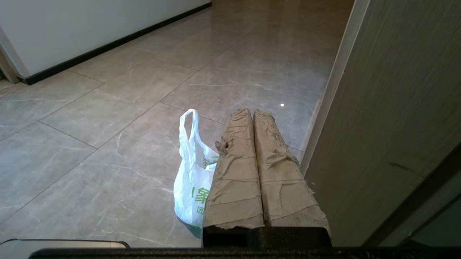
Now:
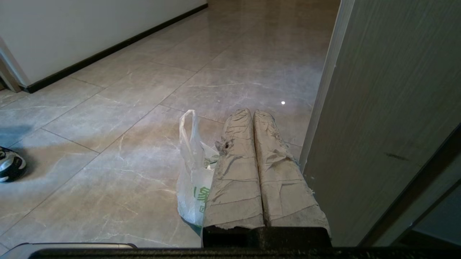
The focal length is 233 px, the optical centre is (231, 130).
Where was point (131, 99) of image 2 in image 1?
[131, 95]
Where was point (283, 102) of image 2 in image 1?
[283, 104]
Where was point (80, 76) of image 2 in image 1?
[80, 70]
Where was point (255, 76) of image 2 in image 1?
[257, 77]
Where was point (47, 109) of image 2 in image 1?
[45, 102]
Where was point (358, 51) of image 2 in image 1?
[367, 58]
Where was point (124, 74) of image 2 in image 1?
[125, 70]
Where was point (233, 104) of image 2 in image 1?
[233, 104]
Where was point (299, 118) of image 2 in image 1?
[299, 121]
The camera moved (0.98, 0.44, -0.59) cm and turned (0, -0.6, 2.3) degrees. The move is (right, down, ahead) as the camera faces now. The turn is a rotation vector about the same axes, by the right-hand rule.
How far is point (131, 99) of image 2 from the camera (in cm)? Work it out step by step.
Same point in image 1: (131, 95)
Lens distortion: small
With the camera's turn undone = (131, 95) rotated by (0, 0.6, -2.3) degrees = (133, 99)
Shift in x = 133 − 131 = 2 px, too small to triangulate
Depth ≈ 134.6 cm
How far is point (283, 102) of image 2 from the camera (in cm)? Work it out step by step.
Same point in image 1: (283, 104)
Lens distortion: small
With the camera's turn undone = (283, 104) rotated by (0, 0.6, -2.3) degrees = (284, 102)
Shift in x = 284 − 283 = 1 px, too small to triangulate
Depth ≈ 132.5 cm
